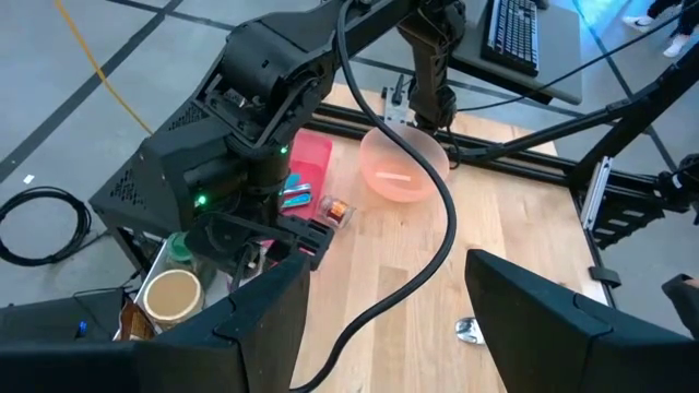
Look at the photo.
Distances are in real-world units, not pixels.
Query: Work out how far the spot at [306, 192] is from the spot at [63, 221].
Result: 130.3 cm.
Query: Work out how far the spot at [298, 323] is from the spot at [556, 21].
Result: 141.9 cm.
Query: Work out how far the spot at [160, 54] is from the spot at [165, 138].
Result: 235.3 cm.
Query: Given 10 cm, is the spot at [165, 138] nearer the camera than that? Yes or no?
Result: No.
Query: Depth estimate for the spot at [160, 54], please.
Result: 216.0 cm.
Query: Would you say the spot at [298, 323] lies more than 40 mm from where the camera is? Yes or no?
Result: Yes.
